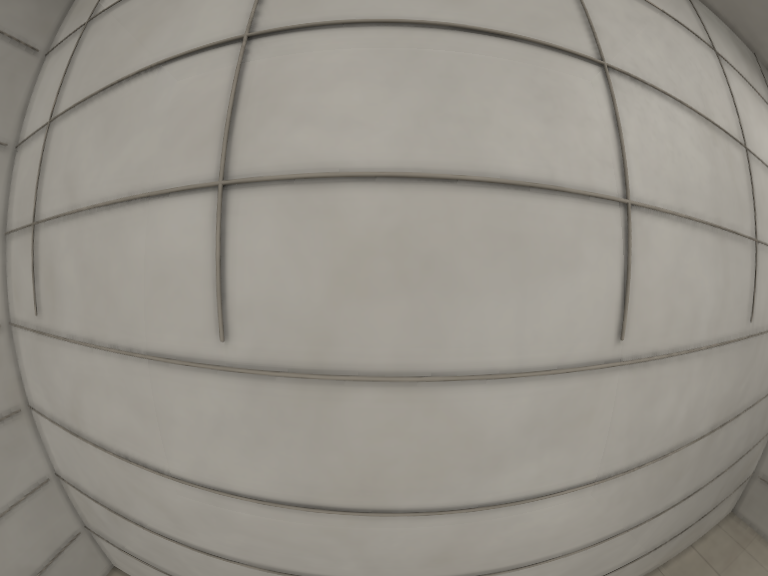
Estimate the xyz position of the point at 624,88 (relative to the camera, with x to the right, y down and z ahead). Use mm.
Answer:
(498, -413, 396)

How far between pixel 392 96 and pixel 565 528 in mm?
1002

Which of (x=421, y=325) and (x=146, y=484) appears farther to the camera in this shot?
(x=146, y=484)

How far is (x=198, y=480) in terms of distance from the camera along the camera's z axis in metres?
0.484

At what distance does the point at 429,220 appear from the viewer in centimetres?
43.0

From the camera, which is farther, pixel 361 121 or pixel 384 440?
pixel 384 440

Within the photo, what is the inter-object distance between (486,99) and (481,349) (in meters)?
0.400

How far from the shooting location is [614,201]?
42.3 cm

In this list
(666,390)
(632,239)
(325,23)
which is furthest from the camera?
(666,390)

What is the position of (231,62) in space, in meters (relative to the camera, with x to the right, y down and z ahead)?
(-0.277, -0.409, 0.400)

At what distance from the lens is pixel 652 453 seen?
0.480m

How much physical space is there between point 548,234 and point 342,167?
334mm

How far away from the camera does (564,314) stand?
0.443m

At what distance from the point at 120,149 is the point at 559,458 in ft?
3.559

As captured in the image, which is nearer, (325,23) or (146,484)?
(325,23)

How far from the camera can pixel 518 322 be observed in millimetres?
445

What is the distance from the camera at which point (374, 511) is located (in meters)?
0.484

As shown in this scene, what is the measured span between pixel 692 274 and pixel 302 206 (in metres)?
0.814

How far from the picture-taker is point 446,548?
19.61 inches

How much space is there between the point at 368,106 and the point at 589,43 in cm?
50.8

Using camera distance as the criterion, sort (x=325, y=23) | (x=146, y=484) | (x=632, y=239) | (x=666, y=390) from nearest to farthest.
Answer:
(x=325, y=23)
(x=632, y=239)
(x=666, y=390)
(x=146, y=484)

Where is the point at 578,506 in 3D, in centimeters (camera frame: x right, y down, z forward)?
(46.2, 51.9, 49.0)

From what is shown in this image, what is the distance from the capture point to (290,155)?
42.0 cm
